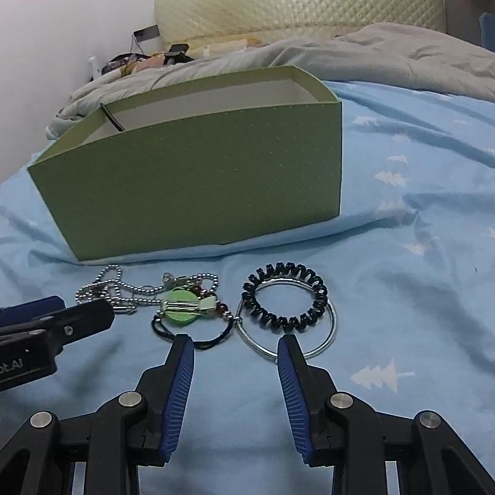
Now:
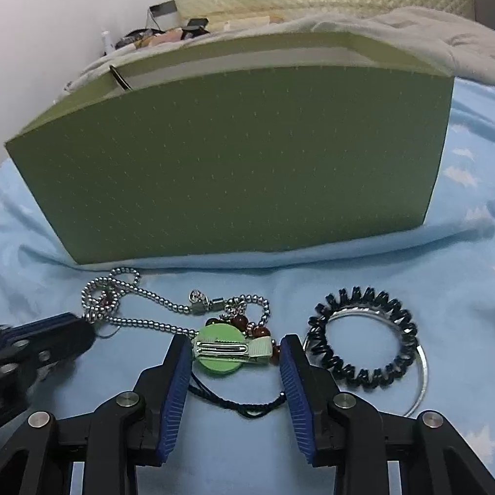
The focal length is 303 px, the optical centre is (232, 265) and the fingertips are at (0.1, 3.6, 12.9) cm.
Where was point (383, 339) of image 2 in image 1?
[301, 298]
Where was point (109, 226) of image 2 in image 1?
[105, 230]
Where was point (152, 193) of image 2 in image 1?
[136, 205]
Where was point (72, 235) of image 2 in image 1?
[77, 240]
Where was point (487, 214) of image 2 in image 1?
[403, 205]
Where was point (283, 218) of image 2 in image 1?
[227, 218]
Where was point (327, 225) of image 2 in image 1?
[260, 221]
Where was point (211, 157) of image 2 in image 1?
[176, 177]
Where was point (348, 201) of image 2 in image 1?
[273, 202]
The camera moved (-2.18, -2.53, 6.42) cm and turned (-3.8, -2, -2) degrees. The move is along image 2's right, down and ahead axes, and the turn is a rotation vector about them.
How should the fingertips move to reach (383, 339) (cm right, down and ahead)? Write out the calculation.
Match in image 1: (301, 298)
Lens distortion: too large to triangulate
Depth ≈ 13.1 cm
Right of the camera ≈ 7.4 cm
Down from the camera ≈ 3.6 cm
Offset = (right, down, depth) - fingertips = (7.4, 3.6, 13.1) - (0.1, 3.6, 12.9) = (7.3, 0.0, 0.2) cm
Is that point where the fingertips would close? no
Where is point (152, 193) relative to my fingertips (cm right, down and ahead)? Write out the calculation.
Match in image 1: (136, 205)
Lens distortion: too large to triangulate
Depth ≈ 15.7 cm
Right of the camera ≈ -4.3 cm
Down from the camera ≈ -3.9 cm
Offset = (right, down, depth) - fingertips = (-4.3, -3.9, 15.7) - (0.1, 3.6, 12.9) = (-4.4, -7.5, 2.8) cm
Is that point where the fingertips would close? no
